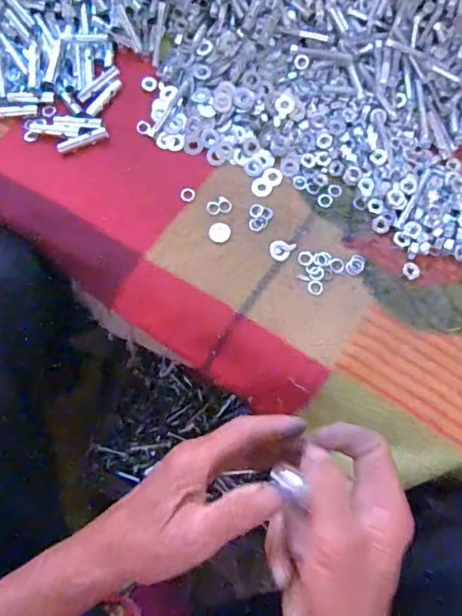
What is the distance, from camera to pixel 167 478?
31.5 centimetres

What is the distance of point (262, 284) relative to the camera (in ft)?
1.345

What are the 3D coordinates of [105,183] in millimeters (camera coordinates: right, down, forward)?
(-110, -111, 431)

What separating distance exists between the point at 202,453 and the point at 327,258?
0.184 metres

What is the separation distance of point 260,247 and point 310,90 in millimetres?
151

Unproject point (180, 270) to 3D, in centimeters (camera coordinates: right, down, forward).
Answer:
(-4.2, -3.4, 41.2)

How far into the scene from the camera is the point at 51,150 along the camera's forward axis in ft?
1.407

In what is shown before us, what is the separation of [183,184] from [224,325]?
12.4 cm

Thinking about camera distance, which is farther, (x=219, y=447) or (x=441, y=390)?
(x=441, y=390)

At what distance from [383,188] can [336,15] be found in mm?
163

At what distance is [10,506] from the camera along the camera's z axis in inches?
18.53

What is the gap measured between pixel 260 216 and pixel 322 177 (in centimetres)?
6.6

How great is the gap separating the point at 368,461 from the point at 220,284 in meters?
0.170

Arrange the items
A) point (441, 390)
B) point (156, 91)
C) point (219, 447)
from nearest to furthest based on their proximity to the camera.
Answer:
point (219, 447) → point (441, 390) → point (156, 91)

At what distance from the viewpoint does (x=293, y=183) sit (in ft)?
1.410

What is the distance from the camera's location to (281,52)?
0.431 meters

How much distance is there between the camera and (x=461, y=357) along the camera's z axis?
15.92 inches

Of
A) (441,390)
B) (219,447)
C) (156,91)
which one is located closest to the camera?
(219,447)

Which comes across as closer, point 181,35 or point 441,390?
point 441,390

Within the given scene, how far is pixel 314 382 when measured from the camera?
39.7 centimetres

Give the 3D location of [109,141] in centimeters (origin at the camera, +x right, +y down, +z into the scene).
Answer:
(-10.7, -14.8, 42.9)

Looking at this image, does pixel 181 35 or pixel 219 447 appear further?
pixel 181 35

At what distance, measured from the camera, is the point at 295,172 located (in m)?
0.431
